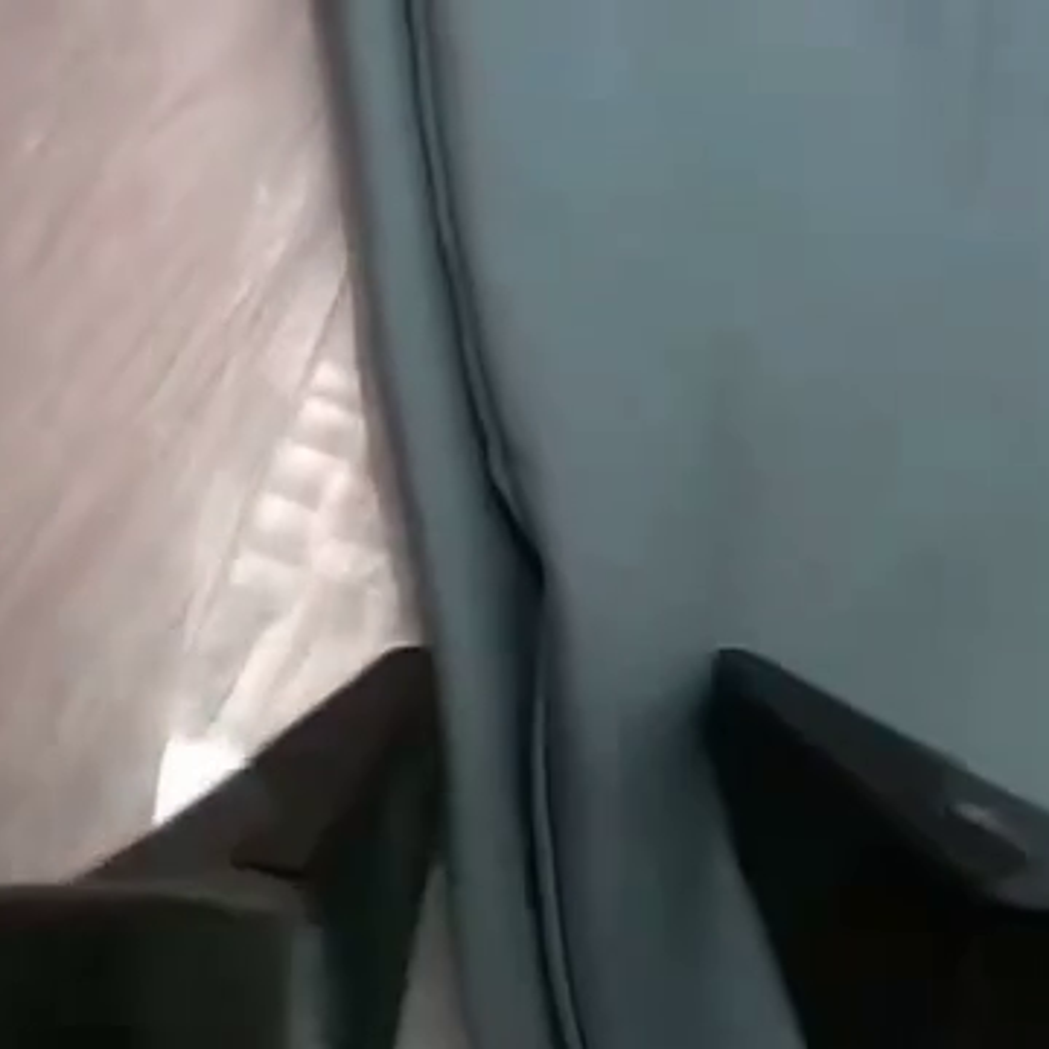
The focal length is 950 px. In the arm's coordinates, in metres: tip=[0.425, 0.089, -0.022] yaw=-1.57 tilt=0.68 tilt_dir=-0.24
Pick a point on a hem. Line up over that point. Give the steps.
Hem: at (517, 721)
Going straight down, the gripper lands at: (573, 698)
Error right in the picture ≈ -0.008 m
Error up in the picture ≈ -0.003 m
Picture right, in the arm's axes = (cos(yaw), sin(yaw)) = (cos(-1.57), sin(-1.57)) = (0.001, -1.000)
Picture up, in the arm's axes = (-sin(yaw), cos(yaw)) = (1.000, 0.001)
Move = error right × picture right + error up × picture up = -0.008 × (0.001, -1.000) + (-0.003) × (1.000, 0.001) = (-0.003, 0.008) m
Goal = tip + move = (0.425, 0.089) + (-0.003, 0.008) = (0.422, 0.097) m
Distance to move = √((-0.003)² + 0.008²) = 0.009 m
Lined up before the move (within 0.02 m)? 0.009 < 0.02, so yes
